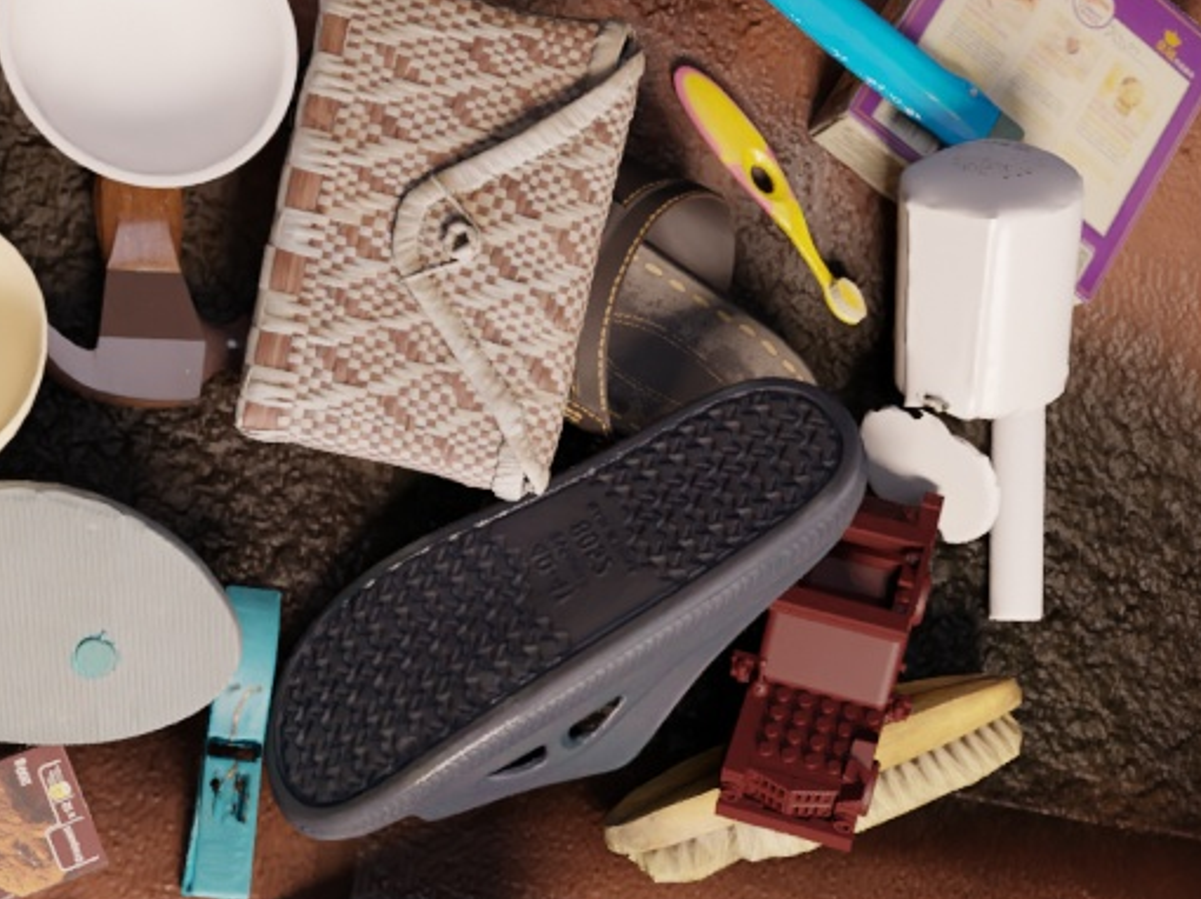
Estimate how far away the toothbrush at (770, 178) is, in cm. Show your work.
Opposite edges: (679, 65), (867, 318)
Physical span across the view ≈ 13.7 cm
Apparent span = √((867 − 679)² + (318 − 65)²) = 315 px
Focal length ≈ 2160 px
Depth = focal length × physical span / apparent span = 2160 × 13.7 / 315 = 93.9 cm
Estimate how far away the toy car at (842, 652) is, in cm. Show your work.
Opposite edges: (869, 495), (772, 830)
Physical span across the view ≈ 14.2 cm
Apparent span = √((869 − 772)² + (830 − 495)²) = 349 px
Depth = focal length × physical span / apparent span = 2160 × 14.2 / 349 = 87.9 cm
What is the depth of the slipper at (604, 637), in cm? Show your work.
Opposite edges: (267, 777), (865, 482)
Physical span across the view ≈ 26.5 cm
Apparent span = √((865 − 267)² + (777 − 482)²) = 667 px
Depth = focal length × physical span / apparent span = 2160 × 26.5 / 667 = 85.8 cm
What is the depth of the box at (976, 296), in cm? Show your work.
Opposite edges: (989, 138), (984, 421)
Physical span across the view ≈ 12.1 cm
Apparent span = √((989 − 984)² + (421 − 138)²) = 283 px
Depth = focal length × physical span / apparent span = 2160 × 12.1 / 283 = 92.4 cm
